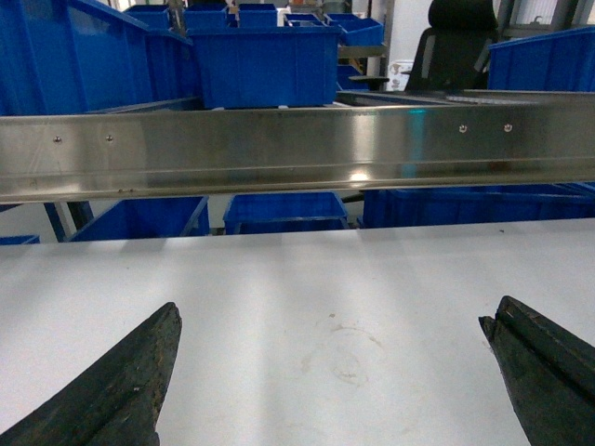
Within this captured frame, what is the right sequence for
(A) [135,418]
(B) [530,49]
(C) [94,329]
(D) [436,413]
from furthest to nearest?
(B) [530,49], (C) [94,329], (D) [436,413], (A) [135,418]

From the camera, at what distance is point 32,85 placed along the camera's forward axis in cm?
43.3

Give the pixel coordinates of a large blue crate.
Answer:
(265, 65)

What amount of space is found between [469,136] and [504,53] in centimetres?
93.2

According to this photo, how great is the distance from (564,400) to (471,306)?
356 millimetres

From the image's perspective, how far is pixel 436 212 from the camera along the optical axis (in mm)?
821

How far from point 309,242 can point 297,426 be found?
0.884 ft

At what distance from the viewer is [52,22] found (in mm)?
470

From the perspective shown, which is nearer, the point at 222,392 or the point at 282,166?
the point at 222,392

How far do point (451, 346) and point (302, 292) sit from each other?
164 mm

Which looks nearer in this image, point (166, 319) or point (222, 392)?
point (166, 319)

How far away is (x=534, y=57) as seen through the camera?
3.437ft

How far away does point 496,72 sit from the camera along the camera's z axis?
3.921ft

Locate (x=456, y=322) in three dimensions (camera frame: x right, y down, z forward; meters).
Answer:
(0.155, 0.092, 0.386)

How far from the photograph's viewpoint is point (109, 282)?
1.467 ft

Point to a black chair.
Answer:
[456,42]

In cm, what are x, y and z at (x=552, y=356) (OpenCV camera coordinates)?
(5.2, 2.6, 8.0)

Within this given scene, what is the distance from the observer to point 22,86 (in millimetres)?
424

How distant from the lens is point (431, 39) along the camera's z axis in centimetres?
173.5
